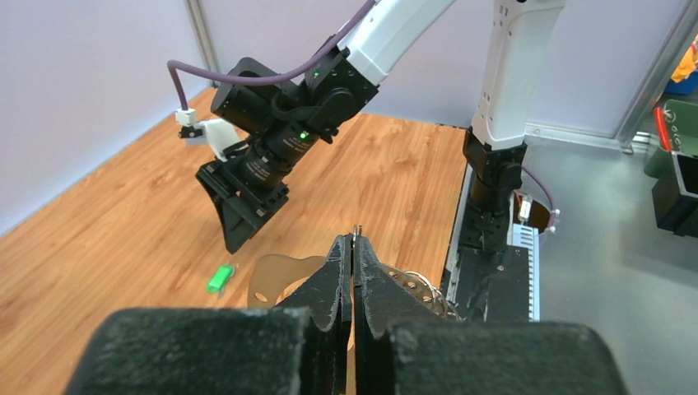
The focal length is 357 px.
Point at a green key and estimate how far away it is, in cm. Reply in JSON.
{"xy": [218, 278], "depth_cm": 51.5}
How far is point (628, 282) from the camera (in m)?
0.50
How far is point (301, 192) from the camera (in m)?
0.65
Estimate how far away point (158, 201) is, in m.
0.64
